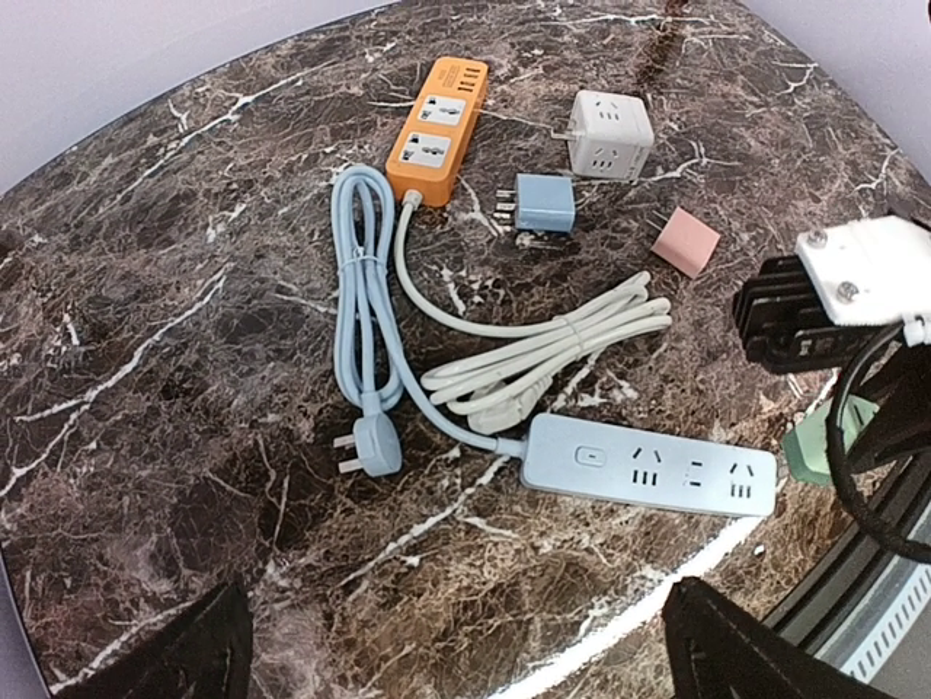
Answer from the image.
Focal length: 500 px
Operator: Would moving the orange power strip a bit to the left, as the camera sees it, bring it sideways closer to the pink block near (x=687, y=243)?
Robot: no
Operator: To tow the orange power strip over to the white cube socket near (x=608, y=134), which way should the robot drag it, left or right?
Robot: right
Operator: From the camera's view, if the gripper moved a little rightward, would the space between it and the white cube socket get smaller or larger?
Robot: smaller
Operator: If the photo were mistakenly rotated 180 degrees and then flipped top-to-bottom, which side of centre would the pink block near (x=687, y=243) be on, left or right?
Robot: left
